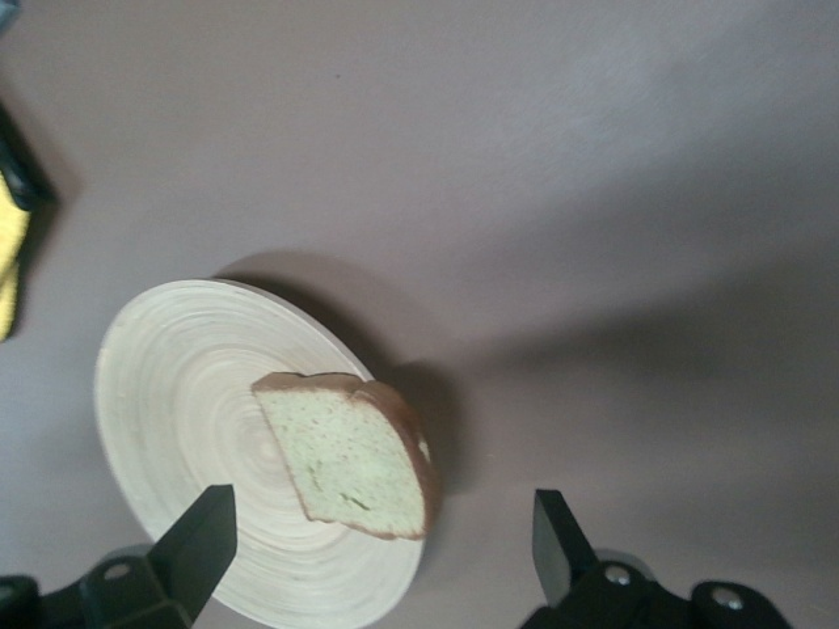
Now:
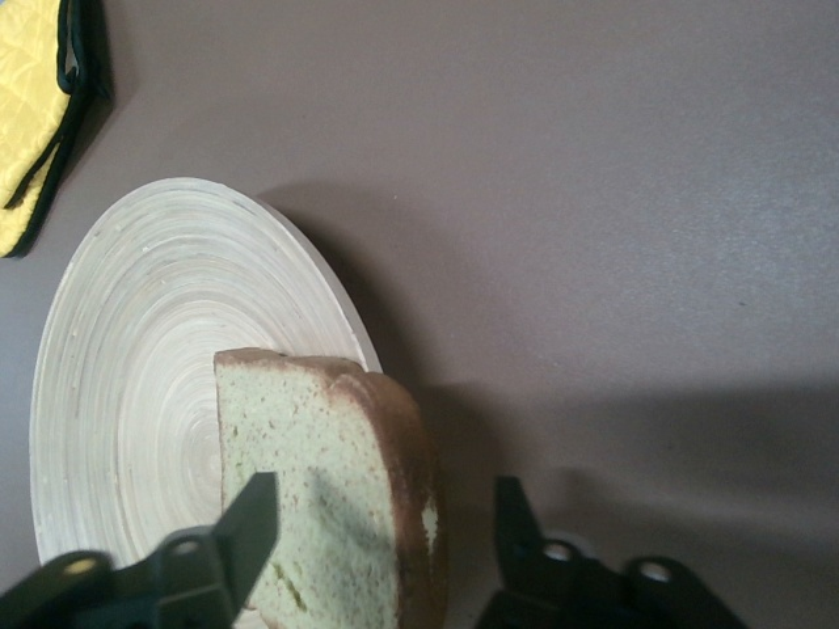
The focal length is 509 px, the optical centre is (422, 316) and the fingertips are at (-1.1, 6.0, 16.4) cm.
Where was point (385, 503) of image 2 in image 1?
[400, 447]
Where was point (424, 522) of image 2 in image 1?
[420, 449]
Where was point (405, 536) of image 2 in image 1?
[414, 458]
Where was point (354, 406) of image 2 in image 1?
[369, 405]
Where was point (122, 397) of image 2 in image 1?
[176, 426]
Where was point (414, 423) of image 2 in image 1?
[402, 403]
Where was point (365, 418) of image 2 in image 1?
[376, 410]
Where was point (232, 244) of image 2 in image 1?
[237, 314]
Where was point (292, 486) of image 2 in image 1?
[341, 451]
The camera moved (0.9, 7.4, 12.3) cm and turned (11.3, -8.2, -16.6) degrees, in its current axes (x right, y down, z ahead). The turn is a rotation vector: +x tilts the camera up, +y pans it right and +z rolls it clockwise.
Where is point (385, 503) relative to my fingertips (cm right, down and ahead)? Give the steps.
Match in image 1: (400, 447)
Lens distortion: small
With the camera's turn undone = (400, 447) rotated by (-11.3, 8.2, 16.6) degrees = (419, 558)
Parallax in y = 558 - 503 = 55 px
Pixels from centre = 558 - 316 = 242 px
Depth = (focal length × move down - pixels from centre × move ahead) / parallax = (509 × 7.4 - 242 × 12.3) / 55 = (3766.6 - 2976.6) / 55 = 790 / 55 = 14.4 cm
Right of the camera = (x - centre x) × depth / focal length = (385 - 422) × 14.4 / 509 = -1.0 cm
Down from the camera = (y - centre y) × depth / focal length = (503 - 316) × 14.4 / 509 = 5.3 cm
From the fingertips = (right, down, depth) - fingertips = (-1.0, 5.3, 14.4) - (-1.1, 6.0, 16.4) = (0.1, -0.7, -2.0) cm
Between the fingers? yes
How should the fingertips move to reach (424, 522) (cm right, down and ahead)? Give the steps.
Match in image 1: (420, 449)
Lens distortion: small
With the camera's turn undone = (420, 449) rotated by (-11.3, 8.2, 16.6) degrees = (439, 567)
Parallax in y = 567 - 522 = 45 px
Pixels from centre = 567 - 316 = 251 px
Depth = (focal length × move down - pixels from centre × move ahead) / parallax = (509 × 7.4 - 251 × 12.3) / 45 = (3766.6 - 3087.3) / 45 = 679.3 / 45 = 15.1 cm
Right of the camera = (x - centre x) × depth / focal length = (424 - 422) × 15.1 / 509 = 0.1 cm
Down from the camera = (y - centre y) × depth / focal length = (522 - 316) × 15.1 / 509 = 6.1 cm
From the fingertips = (right, down, depth) - fingertips = (0.1, 6.1, 15.1) - (-1.1, 6.0, 16.4) = (1.2, 0.1, -1.3) cm
Between the fingers? yes
